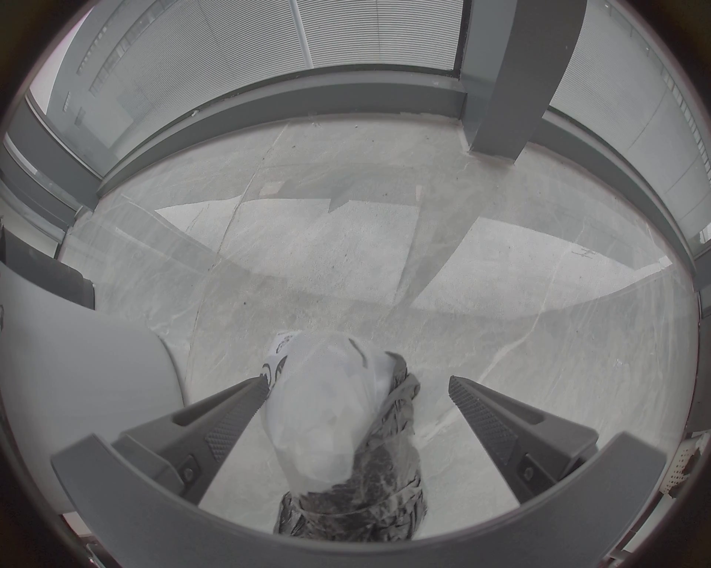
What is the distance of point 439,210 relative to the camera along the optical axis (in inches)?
6.50

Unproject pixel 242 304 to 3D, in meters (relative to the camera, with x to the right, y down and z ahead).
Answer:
(-0.104, 0.017, 0.161)

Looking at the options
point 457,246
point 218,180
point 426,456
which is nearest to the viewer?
point 426,456

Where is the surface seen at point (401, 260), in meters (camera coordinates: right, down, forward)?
(0.038, -0.021, 0.156)

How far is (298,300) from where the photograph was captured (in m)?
0.16

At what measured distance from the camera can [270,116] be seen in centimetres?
23.5

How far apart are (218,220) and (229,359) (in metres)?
0.16

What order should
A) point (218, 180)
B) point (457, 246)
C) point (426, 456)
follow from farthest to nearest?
point (218, 180), point (457, 246), point (426, 456)

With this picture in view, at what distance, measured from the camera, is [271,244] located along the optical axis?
174mm

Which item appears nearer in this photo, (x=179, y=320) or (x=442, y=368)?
(x=442, y=368)

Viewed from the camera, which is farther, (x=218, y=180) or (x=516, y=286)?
(x=218, y=180)

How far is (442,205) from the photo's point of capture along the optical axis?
166 millimetres

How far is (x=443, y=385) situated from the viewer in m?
0.12

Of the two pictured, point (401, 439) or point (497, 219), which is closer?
point (401, 439)

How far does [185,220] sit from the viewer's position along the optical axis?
0.672 feet

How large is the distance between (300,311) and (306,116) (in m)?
0.30

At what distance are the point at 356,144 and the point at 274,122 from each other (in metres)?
0.17

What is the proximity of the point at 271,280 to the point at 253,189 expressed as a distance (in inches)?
4.94

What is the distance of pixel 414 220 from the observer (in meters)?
0.17

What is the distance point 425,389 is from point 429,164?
219 mm

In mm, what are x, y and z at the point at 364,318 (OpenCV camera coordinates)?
(7, 25, 146)

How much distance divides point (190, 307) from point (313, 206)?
170mm

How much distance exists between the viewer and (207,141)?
0.866ft
